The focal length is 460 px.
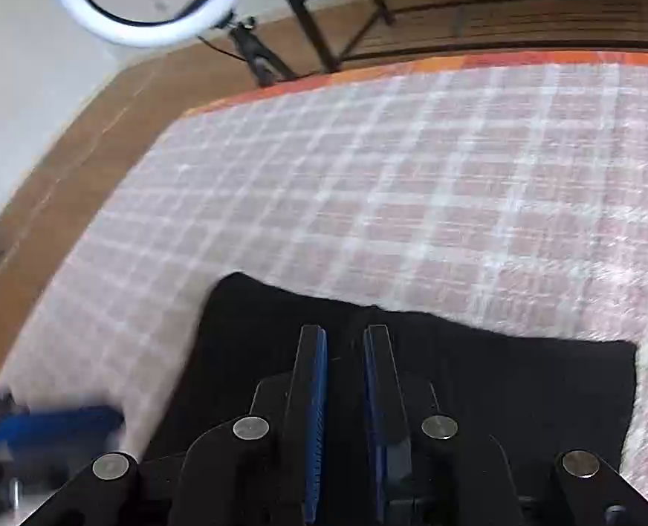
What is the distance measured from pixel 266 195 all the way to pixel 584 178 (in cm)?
24.9

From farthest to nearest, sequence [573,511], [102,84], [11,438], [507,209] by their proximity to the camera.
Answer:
[102,84] > [507,209] > [11,438] > [573,511]

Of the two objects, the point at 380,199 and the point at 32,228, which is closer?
the point at 380,199

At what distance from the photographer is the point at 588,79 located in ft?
0.908

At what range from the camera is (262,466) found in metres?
0.068

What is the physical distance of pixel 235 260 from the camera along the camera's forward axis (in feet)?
1.153

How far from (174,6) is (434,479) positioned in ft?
6.854

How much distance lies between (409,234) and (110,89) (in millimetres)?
2348

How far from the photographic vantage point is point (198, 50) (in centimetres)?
172.5

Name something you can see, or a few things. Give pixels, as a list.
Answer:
- garment [539, 382]

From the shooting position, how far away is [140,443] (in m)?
0.294

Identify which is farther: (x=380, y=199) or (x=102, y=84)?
(x=102, y=84)

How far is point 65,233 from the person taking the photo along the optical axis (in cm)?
132.1

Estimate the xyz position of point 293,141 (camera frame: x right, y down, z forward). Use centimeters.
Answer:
(-2.8, -11.1, 41.3)

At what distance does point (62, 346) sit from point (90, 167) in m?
1.346

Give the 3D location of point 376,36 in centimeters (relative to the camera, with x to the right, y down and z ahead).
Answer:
(13.2, -58.4, 107.8)

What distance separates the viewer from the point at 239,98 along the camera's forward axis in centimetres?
55.5

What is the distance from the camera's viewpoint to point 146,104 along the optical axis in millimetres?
1635
